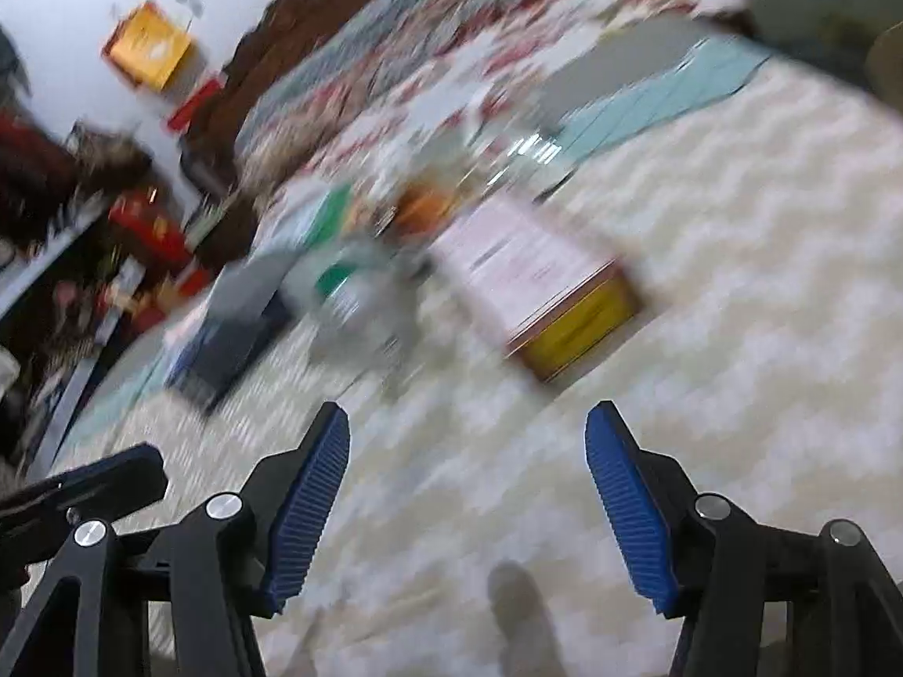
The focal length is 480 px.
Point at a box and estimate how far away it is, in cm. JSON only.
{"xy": [545, 292], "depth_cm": 18.3}
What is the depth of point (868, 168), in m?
0.149
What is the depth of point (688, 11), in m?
0.565
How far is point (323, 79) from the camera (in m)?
1.787
